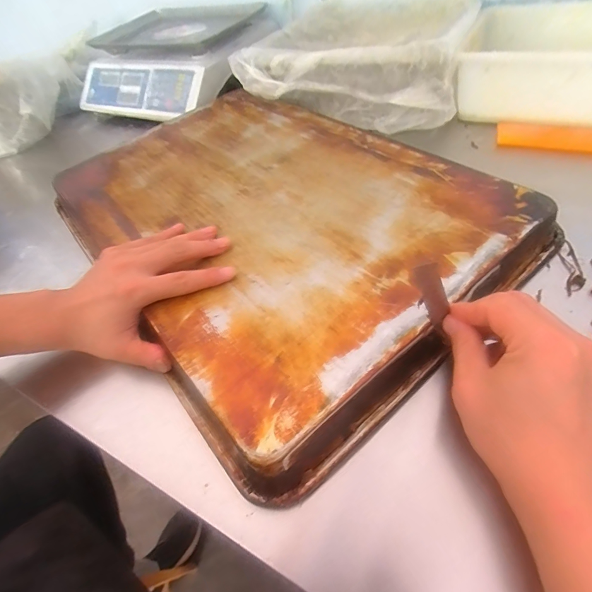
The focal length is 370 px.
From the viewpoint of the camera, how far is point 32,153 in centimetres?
79.4

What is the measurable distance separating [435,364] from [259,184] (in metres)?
0.30

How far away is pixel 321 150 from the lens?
0.49 meters

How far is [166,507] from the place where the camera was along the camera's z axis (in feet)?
3.27

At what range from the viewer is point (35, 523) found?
1.692ft

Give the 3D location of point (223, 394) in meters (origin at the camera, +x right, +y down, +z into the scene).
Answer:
(-0.054, 0.074, 0.273)

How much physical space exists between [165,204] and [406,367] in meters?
0.34

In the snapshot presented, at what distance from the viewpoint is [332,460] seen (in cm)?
26.6

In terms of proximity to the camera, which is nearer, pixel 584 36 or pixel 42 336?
pixel 42 336

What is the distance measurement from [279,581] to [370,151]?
0.96m

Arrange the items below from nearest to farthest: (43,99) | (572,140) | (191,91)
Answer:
(572,140), (191,91), (43,99)

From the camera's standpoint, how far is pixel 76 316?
1.117 feet

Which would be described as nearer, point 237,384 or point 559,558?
point 559,558

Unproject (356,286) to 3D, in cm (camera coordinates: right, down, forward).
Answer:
(5.3, -0.8, 32.1)

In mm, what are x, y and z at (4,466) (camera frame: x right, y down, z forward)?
(-486, 284, 610)

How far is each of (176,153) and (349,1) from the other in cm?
46.4

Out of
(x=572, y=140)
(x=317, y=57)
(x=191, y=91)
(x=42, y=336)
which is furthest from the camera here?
(x=191, y=91)

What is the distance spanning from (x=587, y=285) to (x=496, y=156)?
0.24 meters

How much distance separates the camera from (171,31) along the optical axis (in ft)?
2.70

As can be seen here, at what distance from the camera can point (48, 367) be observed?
1.350 ft

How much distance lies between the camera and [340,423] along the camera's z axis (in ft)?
0.87

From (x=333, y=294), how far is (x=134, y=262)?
190mm

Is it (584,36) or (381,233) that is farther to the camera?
(584,36)
